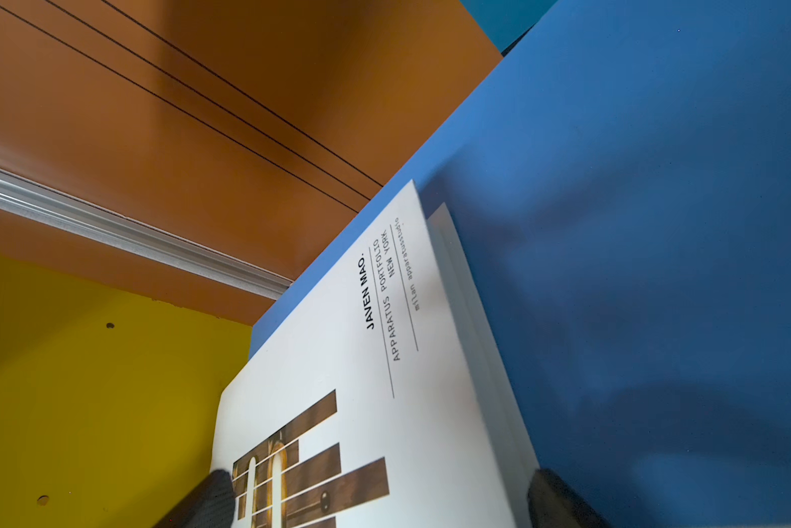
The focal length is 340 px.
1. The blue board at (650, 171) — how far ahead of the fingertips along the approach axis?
5.3 centimeters
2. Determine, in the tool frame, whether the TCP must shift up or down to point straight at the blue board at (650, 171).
up
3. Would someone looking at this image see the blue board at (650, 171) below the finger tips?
no
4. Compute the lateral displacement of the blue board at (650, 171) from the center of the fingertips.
9.0 centimeters right
